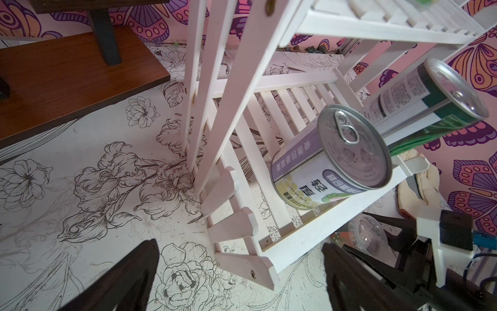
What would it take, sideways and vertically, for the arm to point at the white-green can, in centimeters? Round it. right: 7 cm; up: 2 cm
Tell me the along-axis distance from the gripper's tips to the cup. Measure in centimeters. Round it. around 15 cm
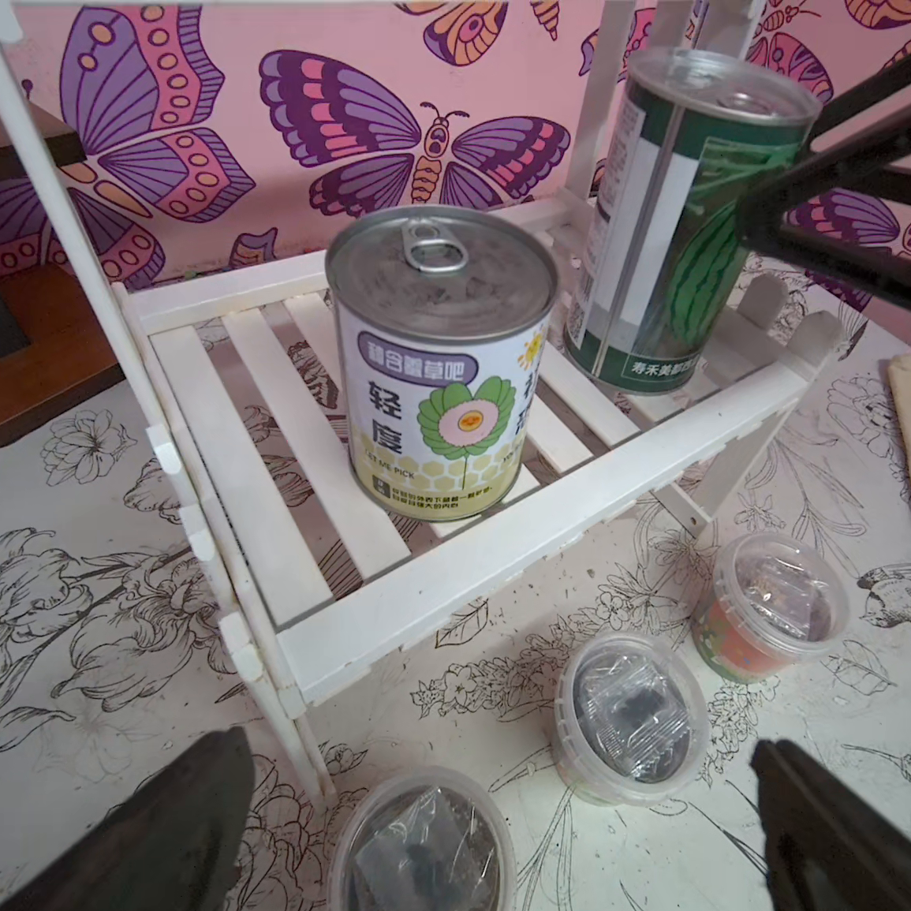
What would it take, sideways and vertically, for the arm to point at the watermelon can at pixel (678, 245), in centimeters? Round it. right: 7 cm; up: 7 cm
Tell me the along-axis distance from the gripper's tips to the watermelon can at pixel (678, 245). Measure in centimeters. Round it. around 17 cm
